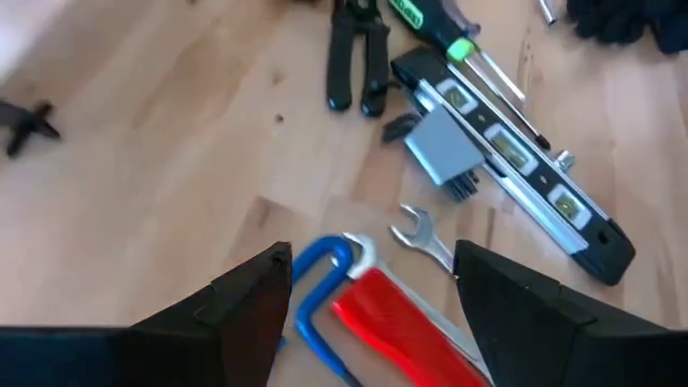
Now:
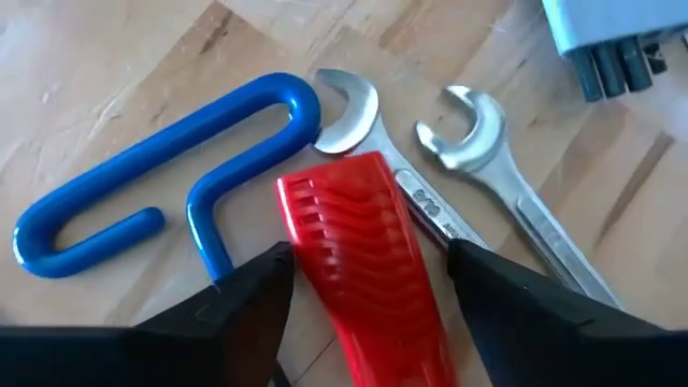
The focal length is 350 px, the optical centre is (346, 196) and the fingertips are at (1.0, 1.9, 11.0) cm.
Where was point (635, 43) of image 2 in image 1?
[464, 174]
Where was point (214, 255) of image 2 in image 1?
[318, 344]
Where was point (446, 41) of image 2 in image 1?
[383, 189]
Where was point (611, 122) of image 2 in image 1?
[468, 209]
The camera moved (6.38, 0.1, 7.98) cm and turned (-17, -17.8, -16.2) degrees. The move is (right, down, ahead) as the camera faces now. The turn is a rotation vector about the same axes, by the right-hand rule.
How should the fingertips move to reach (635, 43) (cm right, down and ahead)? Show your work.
Same point in image 1: (464, 174)
Lens distortion: small
Without the rotation = (464, 174) rotated by (17, 17.8, 16.2) degrees = (634, 112)
Parallax in y = 112 - 43 = 69 px
Pixels from centre = 112 - 196 = -84 px
Depth = (focal length * move down - pixels from centre * move ahead) / parallax = (350 * 0.1 - (-84) * 7.98) / 69 = (35 - (-670.32)) / 69 = 705.32 / 69 = 10.2 cm
Right of the camera ≈ 8.6 cm
Down from the camera ≈ -4.5 cm
Offset = (right, down, depth) - fingertips = (8.6, -4.5, 10.2) - (1.0, 1.9, 11.0) = (7.6, -6.4, -0.8) cm
Between the fingers? no
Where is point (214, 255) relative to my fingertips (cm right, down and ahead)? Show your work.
Same point in image 1: (318, 344)
Lens distortion: small
Without the rotation = (318, 344) rotated by (17, 17.8, 16.2) degrees = (402, 236)
Parallax in x = 402 - 214 = 188 px
Pixels from centre = 402 - 346 = 56 px
Depth = (focal length * move right - pixels from centre * move ahead) / parallax = (350 * 6.38 - 56 * 7.98) / 188 = (2233 - 446.88) / 188 = 1786.12 / 188 = 9.5 cm
Right of the camera = (x - centre x) * depth / focal length = (214 - 346) * 9.5 / 350 = -3.6 cm
Down from the camera = (y - centre y) * depth / focal length = (255 - 196) * 9.5 / 350 = 1.6 cm
Offset = (right, down, depth) - fingertips = (-3.6, 1.6, 9.5) - (1.0, 1.9, 11.0) = (-4.6, -0.3, -1.5) cm
Between the fingers? maybe
